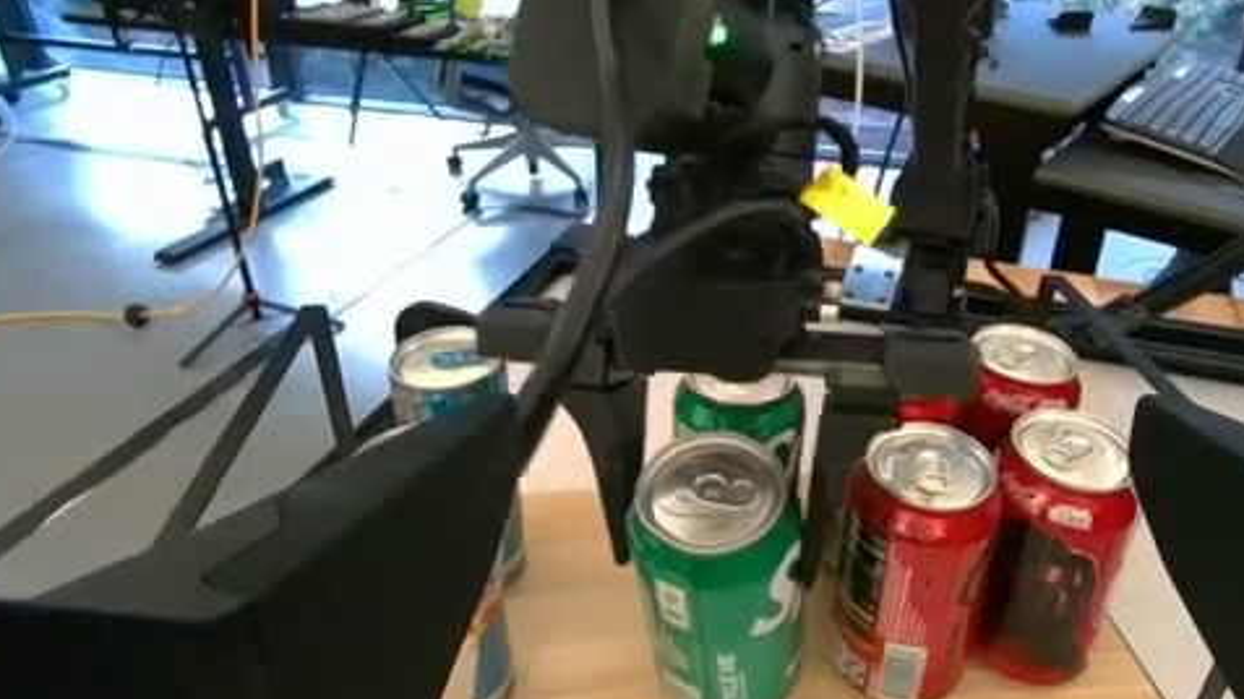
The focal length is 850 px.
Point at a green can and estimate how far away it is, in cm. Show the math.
Position in the image: (713, 512)
Edges: (640, 579), (794, 579)
Apparent span = 794 - 640 = 154 px
True span ≈ 5.5 cm
Depth = focal length × true span / apparent span = 850 × 5.5 / 154 = 30.4 cm
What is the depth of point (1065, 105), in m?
0.97
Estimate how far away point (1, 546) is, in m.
1.64
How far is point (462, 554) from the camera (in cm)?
9.0
